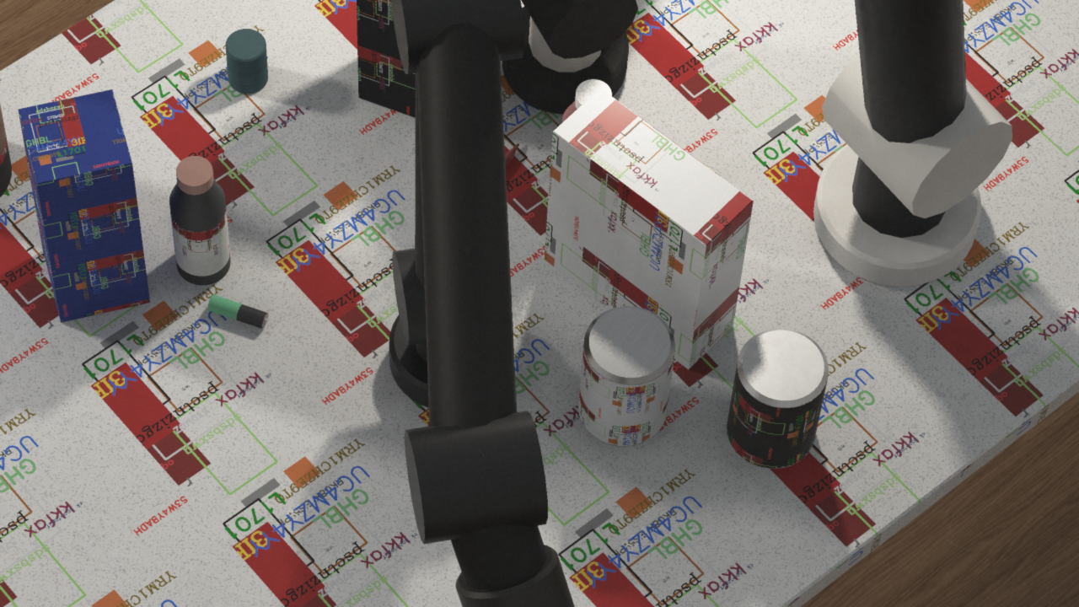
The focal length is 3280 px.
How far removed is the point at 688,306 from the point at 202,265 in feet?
1.359

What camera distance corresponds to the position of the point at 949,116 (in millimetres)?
2648

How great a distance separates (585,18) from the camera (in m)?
2.790

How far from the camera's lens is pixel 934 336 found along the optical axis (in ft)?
9.153

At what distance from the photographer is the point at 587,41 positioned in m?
2.822

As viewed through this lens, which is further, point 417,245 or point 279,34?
point 279,34

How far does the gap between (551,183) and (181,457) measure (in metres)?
0.380

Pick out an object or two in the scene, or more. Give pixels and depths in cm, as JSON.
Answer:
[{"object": "cylinder", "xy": [246, 61], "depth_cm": 285.4}, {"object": "can", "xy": [625, 375], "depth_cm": 263.2}]

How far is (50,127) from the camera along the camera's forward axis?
261.6cm

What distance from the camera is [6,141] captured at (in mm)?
2806

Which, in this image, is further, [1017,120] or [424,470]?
[1017,120]

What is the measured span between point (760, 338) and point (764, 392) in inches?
1.98

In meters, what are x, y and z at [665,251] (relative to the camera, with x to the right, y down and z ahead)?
(0.102, -0.042, 2.653)

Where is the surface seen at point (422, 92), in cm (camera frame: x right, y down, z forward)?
(-8.2, -14.8, 230.5)

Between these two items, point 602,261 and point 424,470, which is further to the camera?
point 602,261

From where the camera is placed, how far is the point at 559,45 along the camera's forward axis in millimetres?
2806

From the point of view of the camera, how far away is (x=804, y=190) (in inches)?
112.73

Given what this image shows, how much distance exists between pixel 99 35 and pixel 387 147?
0.930 ft
